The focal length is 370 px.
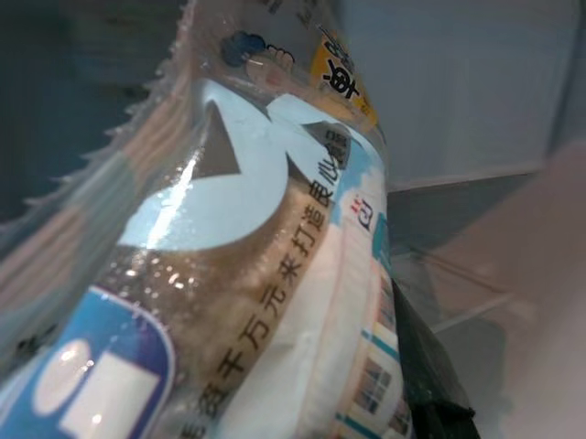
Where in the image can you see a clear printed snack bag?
(247,256)

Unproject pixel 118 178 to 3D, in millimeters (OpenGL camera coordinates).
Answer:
(-29, 7, -61)

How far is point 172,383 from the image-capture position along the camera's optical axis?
50 mm

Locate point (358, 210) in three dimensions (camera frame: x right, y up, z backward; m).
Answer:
(0.011, 0.001, -0.065)

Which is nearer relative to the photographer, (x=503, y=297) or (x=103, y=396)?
(x=103, y=396)

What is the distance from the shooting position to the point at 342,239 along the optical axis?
0.203 feet

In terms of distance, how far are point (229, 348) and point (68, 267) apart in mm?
29

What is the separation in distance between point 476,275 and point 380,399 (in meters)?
0.285

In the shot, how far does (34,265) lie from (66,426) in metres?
0.027

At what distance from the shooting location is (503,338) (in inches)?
11.80

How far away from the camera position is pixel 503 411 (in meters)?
0.310

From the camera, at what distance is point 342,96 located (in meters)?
0.091

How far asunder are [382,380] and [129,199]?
5.1 centimetres

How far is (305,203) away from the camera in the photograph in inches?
2.39

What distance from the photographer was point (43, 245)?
0.060m

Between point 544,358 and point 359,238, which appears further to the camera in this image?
point 544,358

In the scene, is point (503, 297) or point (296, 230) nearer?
point (296, 230)

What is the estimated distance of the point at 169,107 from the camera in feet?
0.211
